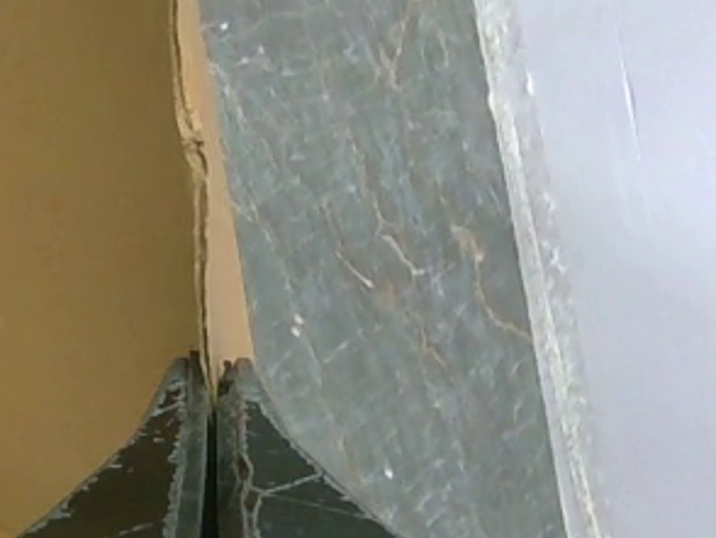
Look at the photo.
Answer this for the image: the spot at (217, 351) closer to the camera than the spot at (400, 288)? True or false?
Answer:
True.
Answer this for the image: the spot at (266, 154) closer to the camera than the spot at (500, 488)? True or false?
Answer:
True.
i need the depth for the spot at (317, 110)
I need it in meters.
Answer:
0.546 m.
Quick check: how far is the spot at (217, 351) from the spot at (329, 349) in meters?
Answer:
0.392 m.
